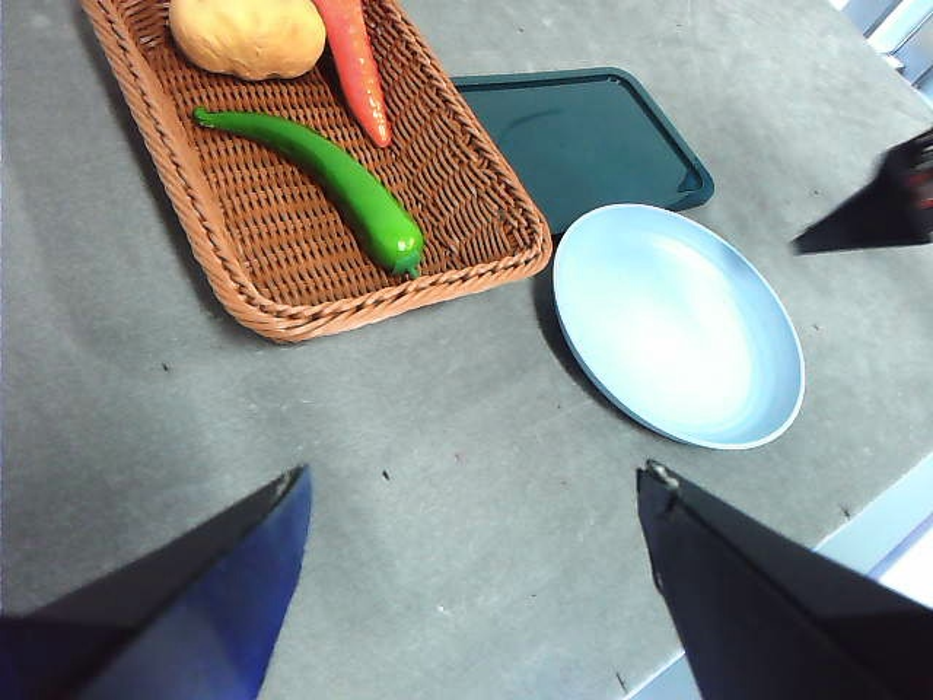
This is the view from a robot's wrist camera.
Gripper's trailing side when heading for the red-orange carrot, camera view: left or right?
right
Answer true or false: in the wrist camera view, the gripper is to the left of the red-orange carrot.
false
